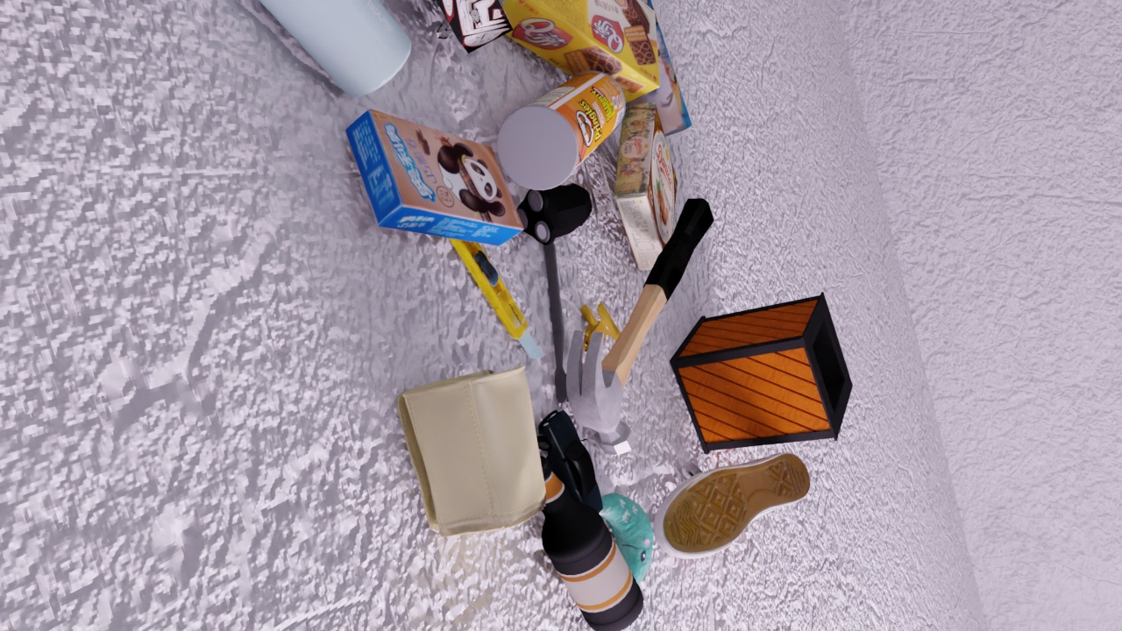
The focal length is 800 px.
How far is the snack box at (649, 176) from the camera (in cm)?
96.7
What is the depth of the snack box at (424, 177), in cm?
66.2
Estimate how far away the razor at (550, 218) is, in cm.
82.0
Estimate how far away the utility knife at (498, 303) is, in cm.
73.1
